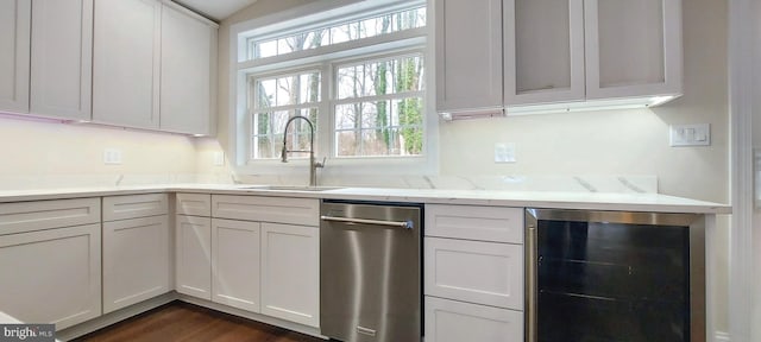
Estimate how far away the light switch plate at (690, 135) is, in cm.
173.1
